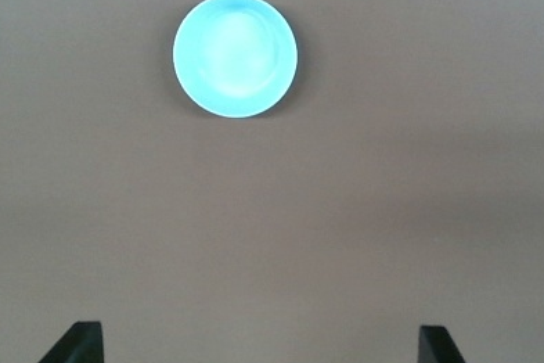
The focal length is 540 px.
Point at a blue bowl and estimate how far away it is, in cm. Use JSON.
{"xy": [234, 42], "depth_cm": 56.0}
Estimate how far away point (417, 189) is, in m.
0.611
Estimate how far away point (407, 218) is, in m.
0.618
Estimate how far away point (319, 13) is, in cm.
55.8
